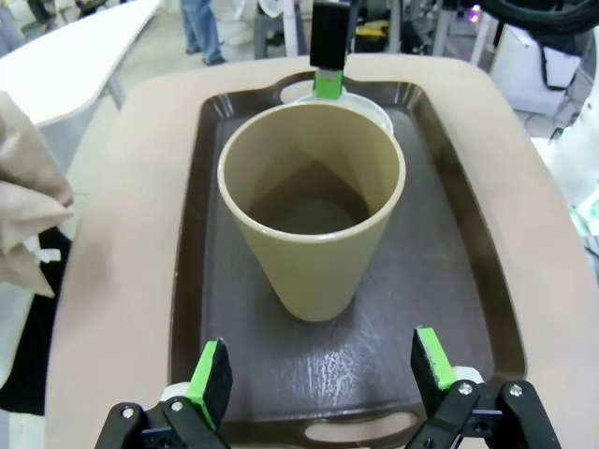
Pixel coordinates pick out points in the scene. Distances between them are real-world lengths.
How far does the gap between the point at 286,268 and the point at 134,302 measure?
20.3cm

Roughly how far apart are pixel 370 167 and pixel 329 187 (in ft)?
0.164

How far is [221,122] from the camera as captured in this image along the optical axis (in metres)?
0.405

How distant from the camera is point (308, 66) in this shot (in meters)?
0.471

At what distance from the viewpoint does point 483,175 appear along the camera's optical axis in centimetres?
35.8

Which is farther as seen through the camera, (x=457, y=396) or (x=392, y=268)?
(x=392, y=268)

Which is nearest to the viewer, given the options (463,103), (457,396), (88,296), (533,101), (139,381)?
(457,396)

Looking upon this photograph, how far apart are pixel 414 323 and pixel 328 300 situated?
0.326ft

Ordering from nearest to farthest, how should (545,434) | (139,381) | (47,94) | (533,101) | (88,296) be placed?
(545,434) < (139,381) < (88,296) < (47,94) < (533,101)

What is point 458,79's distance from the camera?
45.6 centimetres

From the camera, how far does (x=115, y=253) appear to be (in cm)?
31.6

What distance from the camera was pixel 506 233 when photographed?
31.9cm

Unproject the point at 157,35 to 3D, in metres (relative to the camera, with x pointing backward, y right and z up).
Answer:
(-2.407, -1.308, 1.839)

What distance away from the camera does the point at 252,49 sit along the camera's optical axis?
6.838 feet

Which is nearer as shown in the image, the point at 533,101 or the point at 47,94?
the point at 47,94

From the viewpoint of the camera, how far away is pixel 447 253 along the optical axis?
0.304 m

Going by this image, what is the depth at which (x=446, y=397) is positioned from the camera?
0.091 metres

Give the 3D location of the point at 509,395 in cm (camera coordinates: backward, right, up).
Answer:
(-8.3, 6.3, -4.7)

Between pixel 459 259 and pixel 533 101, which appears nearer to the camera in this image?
pixel 459 259

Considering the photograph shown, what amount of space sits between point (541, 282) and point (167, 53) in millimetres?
2771

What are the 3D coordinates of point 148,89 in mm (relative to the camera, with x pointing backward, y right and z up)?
(-467, -253, 247)

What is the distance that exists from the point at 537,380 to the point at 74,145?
7.816 feet

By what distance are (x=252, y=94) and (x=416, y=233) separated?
10.87 inches
